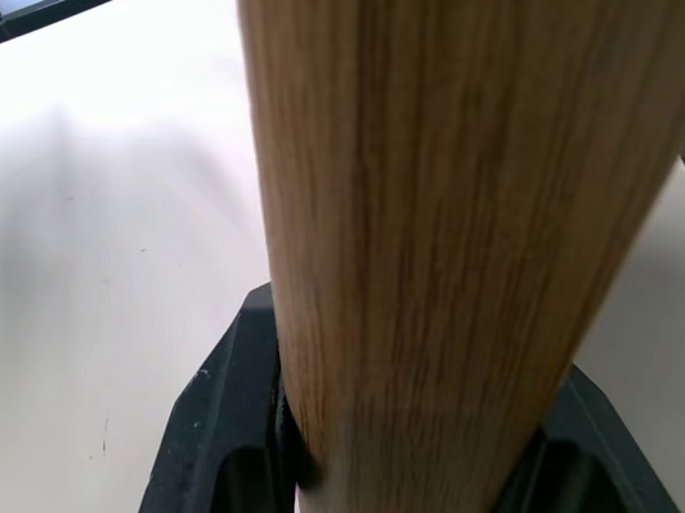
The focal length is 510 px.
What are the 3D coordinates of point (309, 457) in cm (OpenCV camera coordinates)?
(-0.4, 2.5, 6.3)

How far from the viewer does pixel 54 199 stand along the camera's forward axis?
0.889 ft

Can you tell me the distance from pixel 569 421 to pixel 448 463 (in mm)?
15

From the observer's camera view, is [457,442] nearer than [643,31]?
No

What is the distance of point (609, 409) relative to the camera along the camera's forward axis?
6.4 centimetres

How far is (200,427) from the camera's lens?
0.06 metres

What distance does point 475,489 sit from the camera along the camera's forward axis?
64 mm

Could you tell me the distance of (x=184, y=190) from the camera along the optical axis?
0.799 ft

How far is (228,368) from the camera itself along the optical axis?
6.4 cm

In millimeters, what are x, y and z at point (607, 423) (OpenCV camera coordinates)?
(32, 20, 62)

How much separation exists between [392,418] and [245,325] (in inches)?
0.97

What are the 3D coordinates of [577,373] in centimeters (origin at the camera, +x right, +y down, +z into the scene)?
(3.0, 1.5, 6.7)

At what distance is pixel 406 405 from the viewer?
54 mm

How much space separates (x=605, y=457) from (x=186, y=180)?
0.748 ft

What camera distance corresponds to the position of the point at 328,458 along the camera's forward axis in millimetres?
61

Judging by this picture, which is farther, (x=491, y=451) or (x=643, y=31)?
(x=491, y=451)

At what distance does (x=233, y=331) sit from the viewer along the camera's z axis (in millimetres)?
70

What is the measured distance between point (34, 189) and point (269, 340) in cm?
27.9

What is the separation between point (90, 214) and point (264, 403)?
0.761 ft

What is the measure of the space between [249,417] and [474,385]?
25mm
